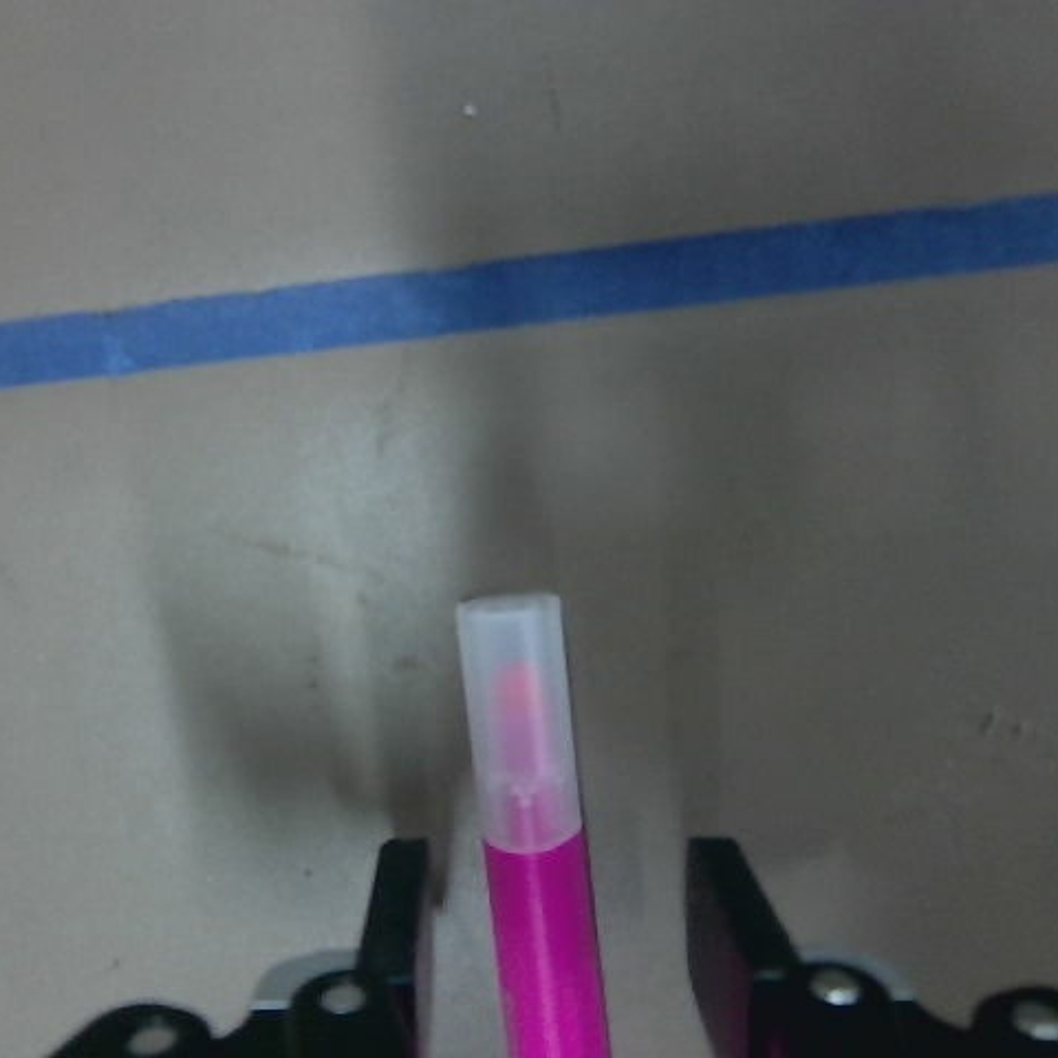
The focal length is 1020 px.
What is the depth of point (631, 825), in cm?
15.5
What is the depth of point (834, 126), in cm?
14.2
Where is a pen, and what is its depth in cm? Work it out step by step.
Location: (508, 633)
Edge pixels: (484, 834), (581, 823)
Span in pixels = sqrt((581 - 484)^2 + (834 - 823)^2) = 98 px
Real span: about 1.4 cm
Distance = focal length * real span / span in pixels = 1020 * 1.4 / 98 = 14.6 cm
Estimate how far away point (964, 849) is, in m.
0.153
